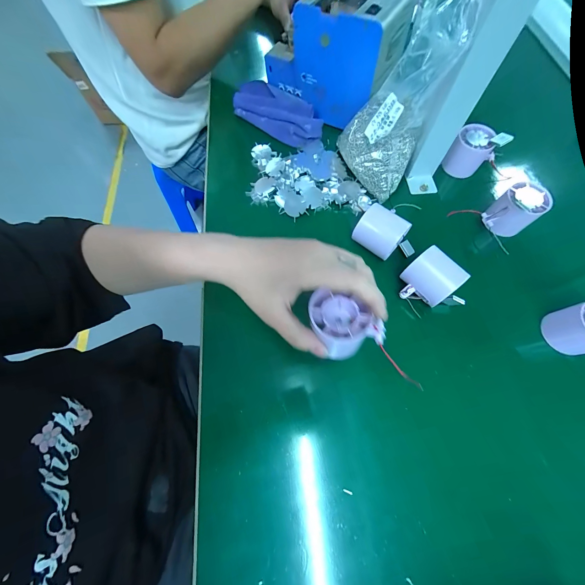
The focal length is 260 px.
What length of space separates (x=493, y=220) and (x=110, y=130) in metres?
2.409

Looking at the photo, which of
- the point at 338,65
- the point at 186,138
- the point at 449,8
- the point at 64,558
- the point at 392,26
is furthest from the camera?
the point at 186,138

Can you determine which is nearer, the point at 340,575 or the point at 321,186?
the point at 340,575

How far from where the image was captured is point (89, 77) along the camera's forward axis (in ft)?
1.790

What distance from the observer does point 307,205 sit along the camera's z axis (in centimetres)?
37.8

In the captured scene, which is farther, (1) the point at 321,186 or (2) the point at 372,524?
(1) the point at 321,186

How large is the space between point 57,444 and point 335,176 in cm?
44.6

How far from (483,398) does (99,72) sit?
87.7 centimetres

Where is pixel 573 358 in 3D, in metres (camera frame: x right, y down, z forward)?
(0.359, 0.084, 0.332)

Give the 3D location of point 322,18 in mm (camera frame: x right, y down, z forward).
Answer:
(40, -360, 340)

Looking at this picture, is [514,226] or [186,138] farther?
[186,138]

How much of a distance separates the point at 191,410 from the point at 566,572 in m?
0.424

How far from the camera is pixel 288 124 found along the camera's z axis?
41.8cm

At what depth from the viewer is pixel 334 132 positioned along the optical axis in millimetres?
454

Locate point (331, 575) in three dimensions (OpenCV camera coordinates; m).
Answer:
(0.035, 0.254, 0.233)

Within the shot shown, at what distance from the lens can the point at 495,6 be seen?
22.9 cm

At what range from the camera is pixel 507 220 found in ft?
1.178

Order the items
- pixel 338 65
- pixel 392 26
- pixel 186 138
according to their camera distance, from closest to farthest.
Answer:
pixel 392 26, pixel 338 65, pixel 186 138

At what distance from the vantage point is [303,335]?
22.1 cm

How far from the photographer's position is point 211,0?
42.7cm

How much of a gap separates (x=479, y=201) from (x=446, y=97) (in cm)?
22.2

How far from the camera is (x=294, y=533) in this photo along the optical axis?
0.246 meters

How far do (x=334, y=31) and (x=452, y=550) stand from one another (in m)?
0.593
